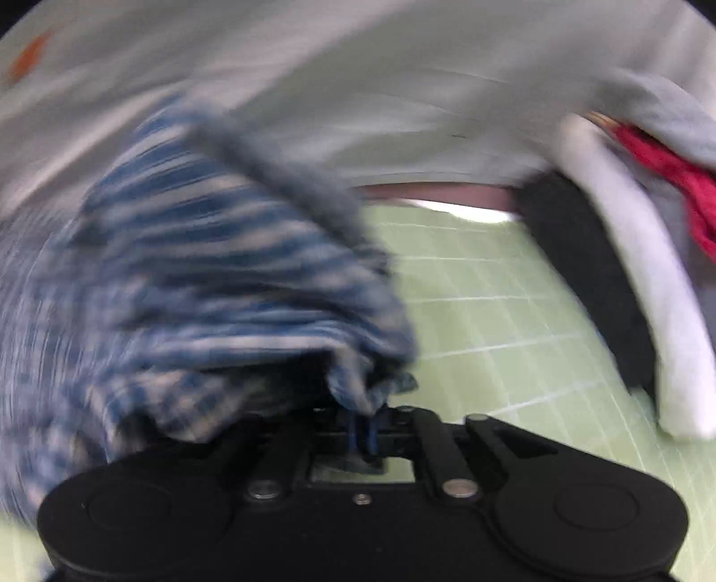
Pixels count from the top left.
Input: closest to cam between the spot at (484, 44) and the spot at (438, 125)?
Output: The spot at (484, 44)
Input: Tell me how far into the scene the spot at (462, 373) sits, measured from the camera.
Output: 20.9 cm
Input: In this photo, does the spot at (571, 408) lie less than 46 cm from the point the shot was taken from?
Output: Yep
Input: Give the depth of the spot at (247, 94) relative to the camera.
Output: 22.6 cm
